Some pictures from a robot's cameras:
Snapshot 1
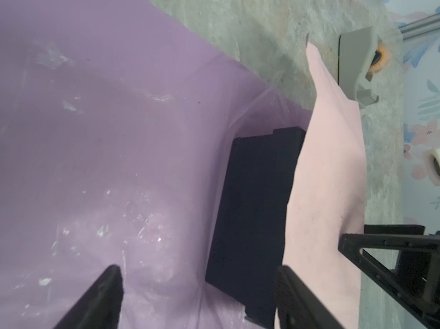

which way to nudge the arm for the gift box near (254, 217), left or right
Right
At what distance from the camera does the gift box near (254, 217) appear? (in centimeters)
About 19.3 centimeters
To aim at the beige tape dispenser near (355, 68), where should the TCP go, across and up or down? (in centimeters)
24.8 centimeters right; 1.0 centimeters up
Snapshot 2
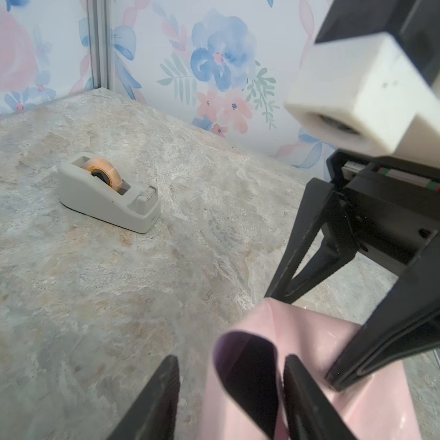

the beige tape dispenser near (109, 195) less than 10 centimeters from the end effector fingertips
No
